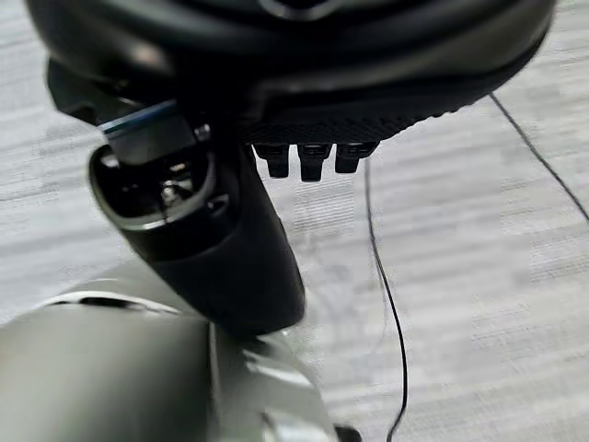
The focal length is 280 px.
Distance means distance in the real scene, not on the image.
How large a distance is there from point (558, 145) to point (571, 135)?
41mm

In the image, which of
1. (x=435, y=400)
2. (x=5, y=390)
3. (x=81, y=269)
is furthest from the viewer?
(x=81, y=269)

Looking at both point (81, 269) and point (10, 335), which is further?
point (81, 269)

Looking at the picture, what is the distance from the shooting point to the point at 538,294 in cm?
58.6

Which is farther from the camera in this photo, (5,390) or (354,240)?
(354,240)

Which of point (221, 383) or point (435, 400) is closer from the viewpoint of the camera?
point (221, 383)

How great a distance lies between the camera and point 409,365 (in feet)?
1.912

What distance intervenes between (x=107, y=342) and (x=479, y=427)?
724 mm

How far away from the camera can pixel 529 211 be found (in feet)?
2.006

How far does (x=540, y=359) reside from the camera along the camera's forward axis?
56.6 cm

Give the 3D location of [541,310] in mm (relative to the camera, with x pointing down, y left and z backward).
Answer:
(171, -523, -581)

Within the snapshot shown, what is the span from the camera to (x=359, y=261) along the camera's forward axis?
625mm

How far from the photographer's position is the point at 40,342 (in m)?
0.105

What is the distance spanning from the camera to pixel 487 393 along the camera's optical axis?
0.563m

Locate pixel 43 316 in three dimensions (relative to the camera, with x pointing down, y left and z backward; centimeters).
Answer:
(3.7, 10.8, -11.9)

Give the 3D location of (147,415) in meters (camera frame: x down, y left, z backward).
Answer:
(0.060, 0.047, -0.089)

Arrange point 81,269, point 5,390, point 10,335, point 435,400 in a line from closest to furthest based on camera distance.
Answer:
1. point 5,390
2. point 10,335
3. point 435,400
4. point 81,269

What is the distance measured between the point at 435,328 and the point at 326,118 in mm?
651

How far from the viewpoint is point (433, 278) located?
607 mm

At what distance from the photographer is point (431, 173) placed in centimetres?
64.3

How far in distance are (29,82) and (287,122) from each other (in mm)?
1142

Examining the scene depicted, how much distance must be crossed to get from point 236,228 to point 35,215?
3.009ft

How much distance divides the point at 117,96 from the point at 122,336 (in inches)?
3.69
